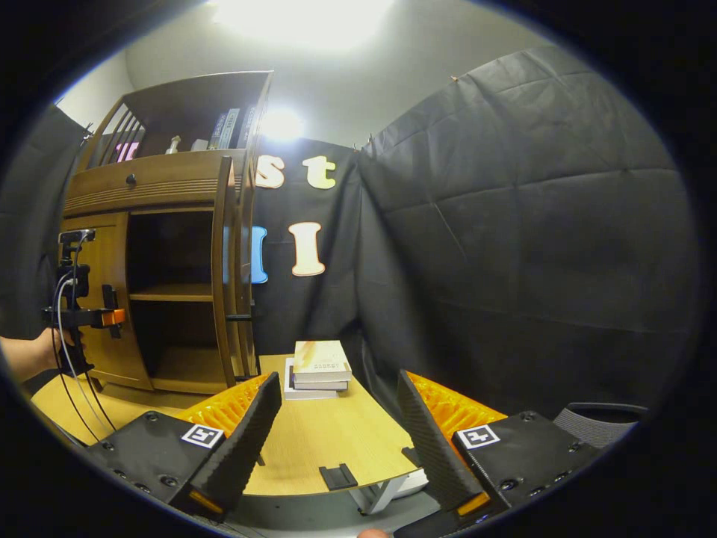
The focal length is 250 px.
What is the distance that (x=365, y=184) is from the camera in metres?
1.314

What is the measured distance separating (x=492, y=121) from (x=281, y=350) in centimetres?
147.8

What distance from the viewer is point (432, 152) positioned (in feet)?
2.428

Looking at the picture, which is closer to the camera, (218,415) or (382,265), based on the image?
(218,415)

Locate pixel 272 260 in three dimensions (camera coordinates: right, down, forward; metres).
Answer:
(-0.452, -0.053, 1.214)

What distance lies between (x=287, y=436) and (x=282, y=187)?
1.316 meters

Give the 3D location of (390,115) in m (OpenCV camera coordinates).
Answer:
(0.249, -1.213, 1.347)

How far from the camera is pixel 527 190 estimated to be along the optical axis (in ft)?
1.379

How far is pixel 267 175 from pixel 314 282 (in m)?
0.751

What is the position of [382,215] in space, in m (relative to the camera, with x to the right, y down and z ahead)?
(0.117, -0.286, 1.105)

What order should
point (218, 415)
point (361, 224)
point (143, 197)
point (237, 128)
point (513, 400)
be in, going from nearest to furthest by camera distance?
point (218, 415) → point (143, 197) → point (513, 400) → point (237, 128) → point (361, 224)

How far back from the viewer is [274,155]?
1.238 meters

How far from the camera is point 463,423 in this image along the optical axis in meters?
0.076

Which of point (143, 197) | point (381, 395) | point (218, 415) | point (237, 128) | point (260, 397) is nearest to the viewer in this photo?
point (218, 415)

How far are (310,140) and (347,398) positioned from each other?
161.9cm

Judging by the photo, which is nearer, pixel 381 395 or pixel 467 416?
pixel 467 416

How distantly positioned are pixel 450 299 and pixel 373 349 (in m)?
0.622

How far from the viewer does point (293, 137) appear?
4.280ft

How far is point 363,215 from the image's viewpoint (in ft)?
4.214

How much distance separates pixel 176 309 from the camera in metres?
0.702

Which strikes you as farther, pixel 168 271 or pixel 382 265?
pixel 382 265

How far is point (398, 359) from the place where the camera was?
0.980 m

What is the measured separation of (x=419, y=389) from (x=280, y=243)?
4.028 feet
